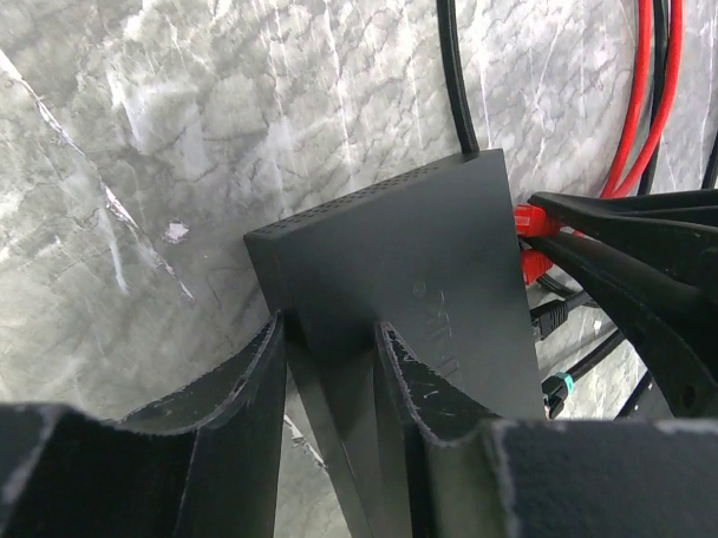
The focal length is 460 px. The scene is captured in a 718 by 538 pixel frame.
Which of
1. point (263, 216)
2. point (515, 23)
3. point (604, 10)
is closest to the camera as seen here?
point (263, 216)

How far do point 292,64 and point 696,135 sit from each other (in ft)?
0.999

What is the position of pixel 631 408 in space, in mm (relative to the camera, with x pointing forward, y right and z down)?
(312, 186, 95)

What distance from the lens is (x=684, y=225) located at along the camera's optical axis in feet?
0.475

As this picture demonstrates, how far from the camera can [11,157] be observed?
114mm

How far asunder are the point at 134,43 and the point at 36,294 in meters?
0.073

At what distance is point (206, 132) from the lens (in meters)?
0.139

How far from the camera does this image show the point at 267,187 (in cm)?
15.2

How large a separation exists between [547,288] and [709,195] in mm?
80

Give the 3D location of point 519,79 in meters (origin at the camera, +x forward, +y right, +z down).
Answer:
(0.213, 0.073, -0.087)

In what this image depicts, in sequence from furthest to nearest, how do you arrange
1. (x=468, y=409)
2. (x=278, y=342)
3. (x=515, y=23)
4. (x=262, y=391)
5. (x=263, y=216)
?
(x=515, y=23) → (x=263, y=216) → (x=278, y=342) → (x=262, y=391) → (x=468, y=409)

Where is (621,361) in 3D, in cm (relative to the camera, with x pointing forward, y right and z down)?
(29.7, 17.0, 6.0)

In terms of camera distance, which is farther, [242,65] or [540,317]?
[540,317]

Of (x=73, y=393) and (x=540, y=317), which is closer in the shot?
(x=73, y=393)

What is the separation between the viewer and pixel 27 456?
3.4cm

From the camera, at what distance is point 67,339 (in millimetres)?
125

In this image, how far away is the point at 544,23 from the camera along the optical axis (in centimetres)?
21.8

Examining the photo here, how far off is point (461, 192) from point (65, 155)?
0.404ft

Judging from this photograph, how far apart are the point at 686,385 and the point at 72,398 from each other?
17.7 cm

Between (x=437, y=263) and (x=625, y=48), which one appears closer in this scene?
(x=437, y=263)

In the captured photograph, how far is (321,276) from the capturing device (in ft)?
0.453

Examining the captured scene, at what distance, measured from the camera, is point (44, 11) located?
0.114 m

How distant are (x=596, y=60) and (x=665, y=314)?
160mm
